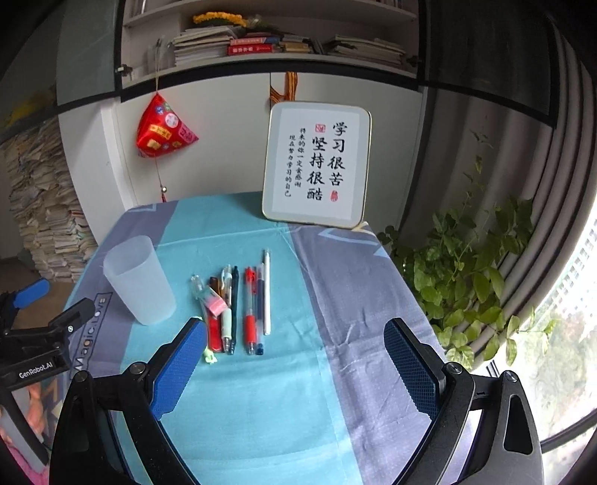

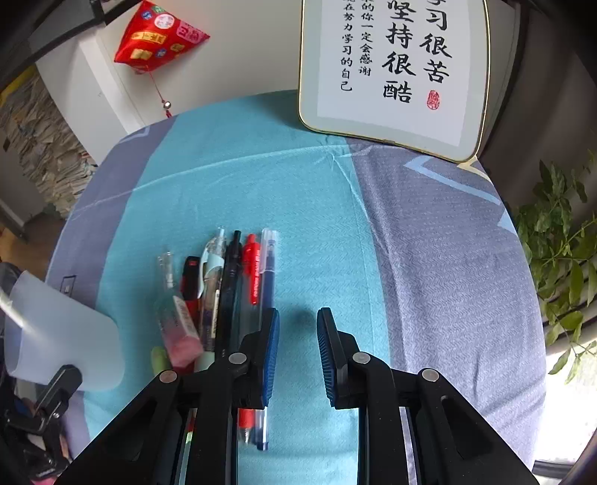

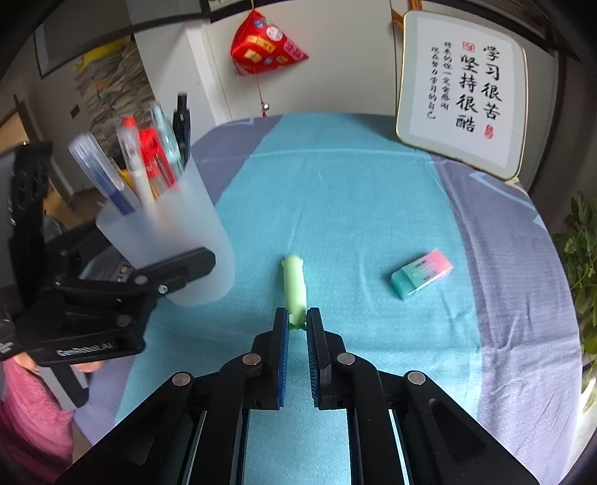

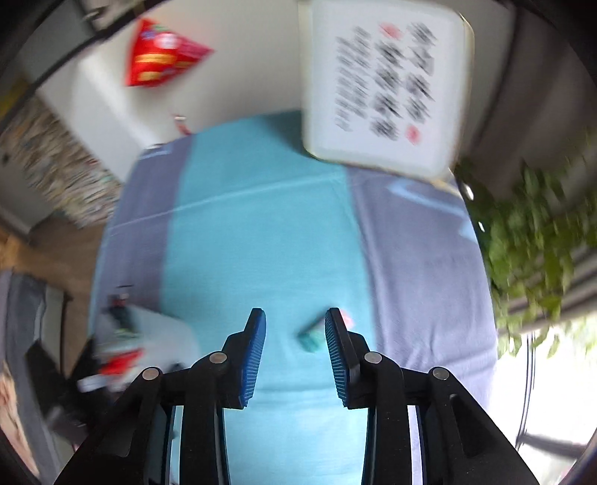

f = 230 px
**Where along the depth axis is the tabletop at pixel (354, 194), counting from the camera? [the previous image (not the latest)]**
roughly 220 mm

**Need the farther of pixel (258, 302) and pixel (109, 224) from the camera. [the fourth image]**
pixel (109, 224)

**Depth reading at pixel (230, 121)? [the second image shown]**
roughly 260 mm

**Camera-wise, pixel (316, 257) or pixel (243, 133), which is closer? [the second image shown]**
pixel (316, 257)

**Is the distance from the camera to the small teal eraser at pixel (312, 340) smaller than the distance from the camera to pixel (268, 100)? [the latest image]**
yes

